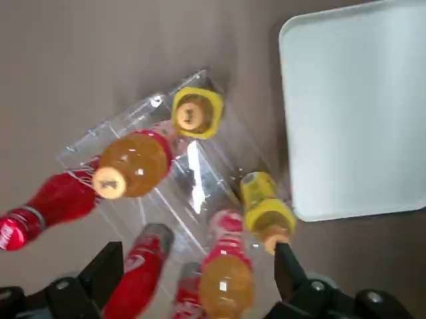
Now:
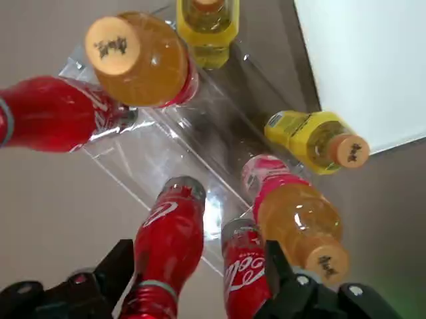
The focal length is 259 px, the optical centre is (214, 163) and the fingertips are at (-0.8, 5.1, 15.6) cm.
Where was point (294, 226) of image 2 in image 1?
[218, 294]
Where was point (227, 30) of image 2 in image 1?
[207, 132]
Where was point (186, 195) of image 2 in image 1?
[153, 248]
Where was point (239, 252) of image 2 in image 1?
[184, 295]
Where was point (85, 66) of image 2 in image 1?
[99, 133]
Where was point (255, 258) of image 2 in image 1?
[193, 304]
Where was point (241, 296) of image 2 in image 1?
out of view
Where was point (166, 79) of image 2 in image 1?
[148, 181]
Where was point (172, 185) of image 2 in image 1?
[146, 235]
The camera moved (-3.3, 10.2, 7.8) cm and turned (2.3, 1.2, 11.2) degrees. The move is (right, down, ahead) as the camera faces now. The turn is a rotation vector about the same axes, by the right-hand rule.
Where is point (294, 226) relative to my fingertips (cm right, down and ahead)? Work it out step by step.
In image 1: (218, 294)
Lens distortion: small
Corrected for the turn = (218, 294) rotated by (-2.3, -1.2, -11.2) degrees = (240, 304)
Disparity in y = 304 − 226 = 78 px
Pixels from centre = 304 − 163 = 141 px
Depth = (focal length × move down − pixels from centre × move ahead) ÷ disparity = (259 × 10.2 − 141 × 7.8) ÷ 78 = (2641.8 − 1099.8) ÷ 78 = 1542 ÷ 78 = 19.8 cm
Right of the camera = (x − centre x) × depth ÷ focal length = (294 − 214) × 19.8 ÷ 259 = 6.1 cm
Down from the camera = (y − centre y) × depth ÷ focal length = (226 − 163) × 19.8 ÷ 259 = 4.8 cm
Offset = (right, down, depth) − fingertips = (6.1, 4.8, 19.8) − (-0.8, 5.1, 15.6) = (6.9, -0.3, 4.2) cm
Between the fingers? no
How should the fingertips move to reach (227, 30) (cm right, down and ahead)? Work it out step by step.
In image 1: (207, 132)
Lens distortion: small
Corrected for the turn = (207, 132) rotated by (-2.3, -1.2, -11.2) degrees = (197, 145)
Disparity in y = 145 − 30 = 115 px
Pixels from centre = 145 − 163 = -18 px
Depth = (focal length × move down − pixels from centre × move ahead) ÷ disparity = (259 × 10.2 − (-18) × 7.8) ÷ 115 = (2641.8 − (-140.4)) ÷ 115 = 2782.2 ÷ 115 = 24.2 cm
Right of the camera = (x − centre x) × depth ÷ focal length = (227 − 214) × 24.2 ÷ 259 = 1.2 cm
Down from the camera = (y − centre y) × depth ÷ focal length = (30 − 163) × 24.2 ÷ 259 = -12.4 cm
Offset = (right, down, depth) − fingertips = (1.2, -12.4, 24.2) − (-0.8, 5.1, 15.6) = (2.0, -17.5, 8.6) cm
Between the fingers? no
